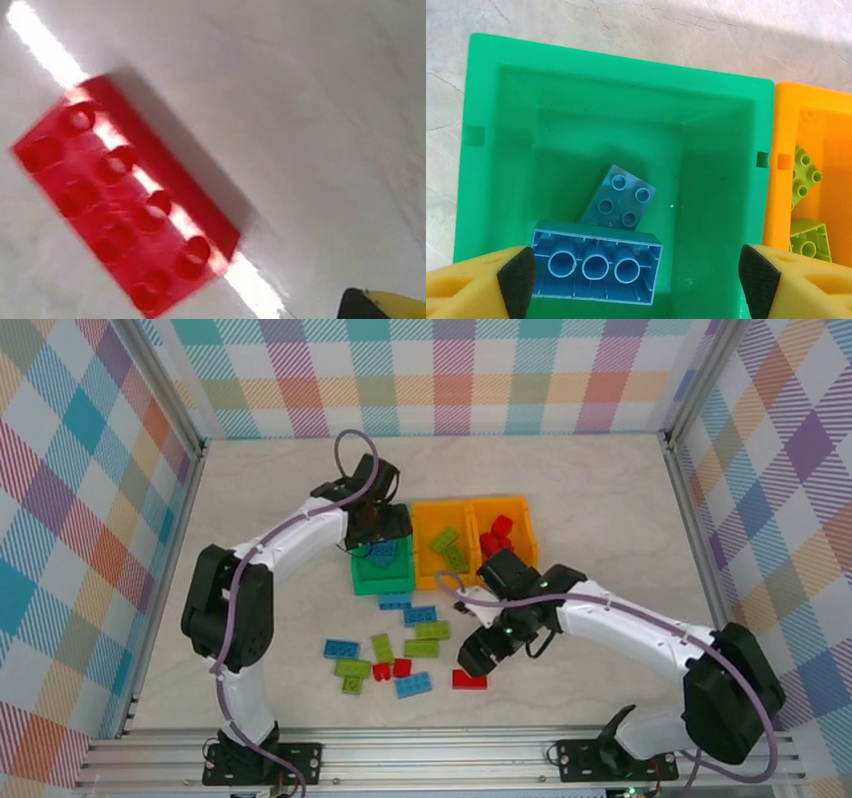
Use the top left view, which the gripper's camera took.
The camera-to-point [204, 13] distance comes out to 0.158 metres.
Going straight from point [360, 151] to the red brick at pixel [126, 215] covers 0.065 metres.
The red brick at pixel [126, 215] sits 0.158 metres from the camera.
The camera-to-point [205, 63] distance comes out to 0.161 metres.
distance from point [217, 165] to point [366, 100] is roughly 0.044 metres
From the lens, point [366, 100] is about 0.156 metres away.
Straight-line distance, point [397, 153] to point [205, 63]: 0.055 metres.
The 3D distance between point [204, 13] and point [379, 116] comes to 0.053 metres.
